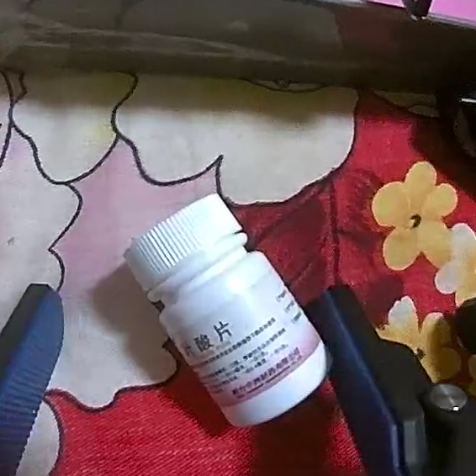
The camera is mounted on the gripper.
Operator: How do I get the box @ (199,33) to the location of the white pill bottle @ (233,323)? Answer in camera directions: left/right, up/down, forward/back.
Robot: 0.6 cm right, 6.0 cm down, 2.4 cm back
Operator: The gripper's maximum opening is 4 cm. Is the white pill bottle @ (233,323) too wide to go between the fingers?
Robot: Nope
